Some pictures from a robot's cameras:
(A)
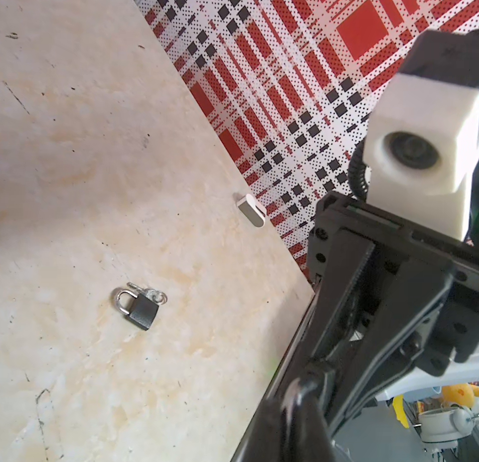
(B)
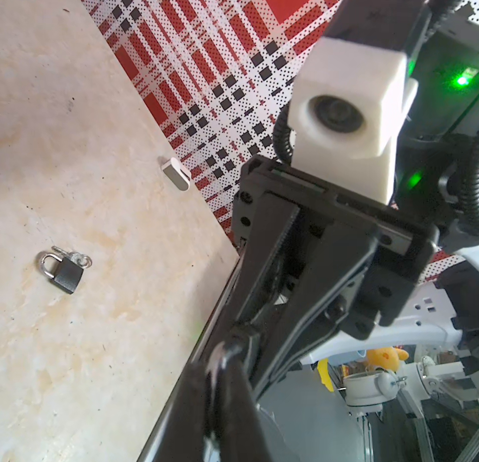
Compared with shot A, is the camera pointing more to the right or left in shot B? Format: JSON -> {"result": "right"}
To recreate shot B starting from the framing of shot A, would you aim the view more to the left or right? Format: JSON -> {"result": "right"}
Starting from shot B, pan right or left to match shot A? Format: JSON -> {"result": "left"}
